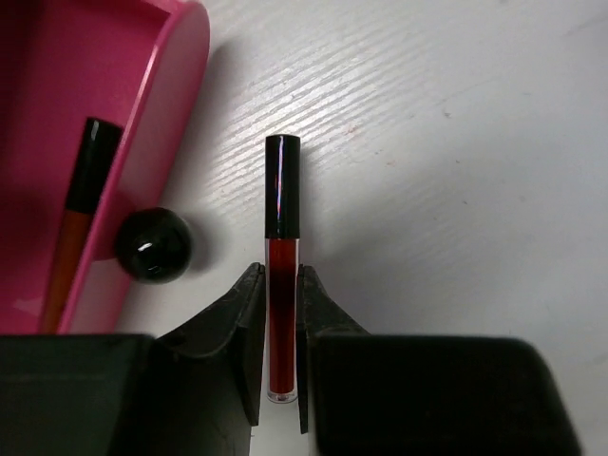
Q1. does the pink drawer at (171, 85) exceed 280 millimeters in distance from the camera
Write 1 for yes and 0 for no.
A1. 0

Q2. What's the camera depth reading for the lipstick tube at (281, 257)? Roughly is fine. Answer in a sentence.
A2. The depth is 135 millimeters.

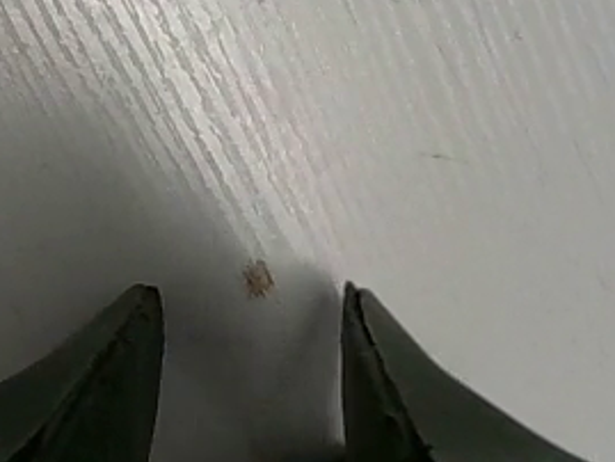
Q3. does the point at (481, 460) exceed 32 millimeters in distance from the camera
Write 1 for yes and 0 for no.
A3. 1

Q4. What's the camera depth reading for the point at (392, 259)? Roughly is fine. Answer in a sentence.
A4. The depth is 160 millimeters.

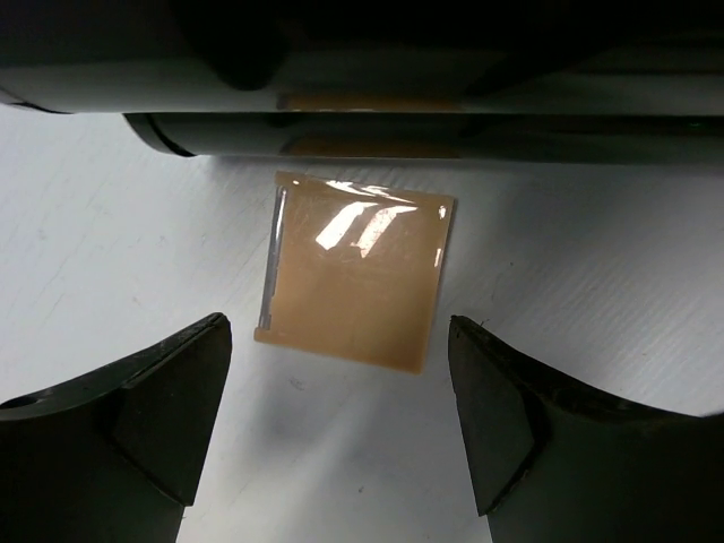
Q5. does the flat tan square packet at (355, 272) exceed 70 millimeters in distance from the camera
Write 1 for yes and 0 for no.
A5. 1

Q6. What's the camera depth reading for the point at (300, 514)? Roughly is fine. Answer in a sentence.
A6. The depth is 190 millimeters.

